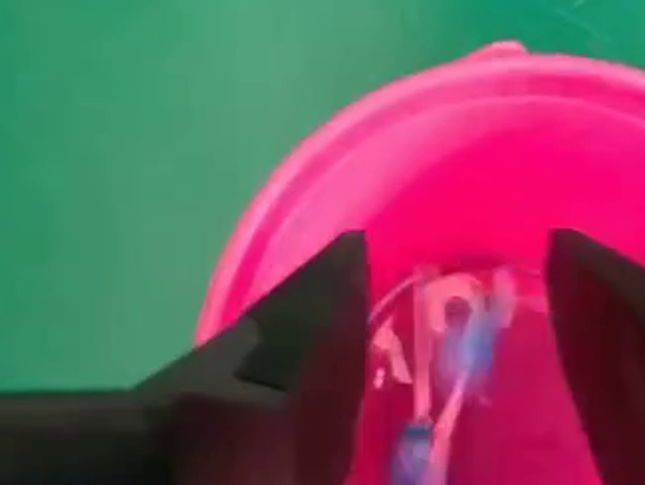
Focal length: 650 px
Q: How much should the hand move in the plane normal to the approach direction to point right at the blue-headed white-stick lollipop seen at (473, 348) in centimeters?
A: 1.3 cm right, 8.9 cm down
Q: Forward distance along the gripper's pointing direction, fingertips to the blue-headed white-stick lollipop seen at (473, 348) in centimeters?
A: around 9.1 cm
